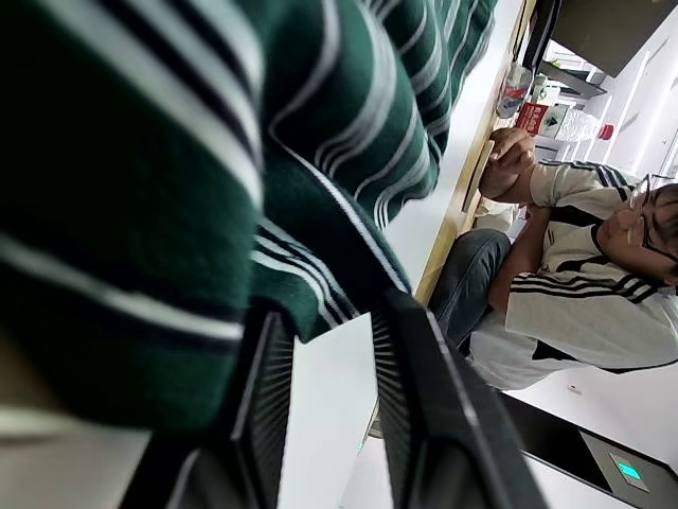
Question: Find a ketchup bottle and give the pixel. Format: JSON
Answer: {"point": null}

Question: I'm trying to figure out if the spot at (656, 197) or the striped hem @ (319, 287) is closer to the camera. Which? Format: JSON
Answer: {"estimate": "striped hem @ (319, 287)"}

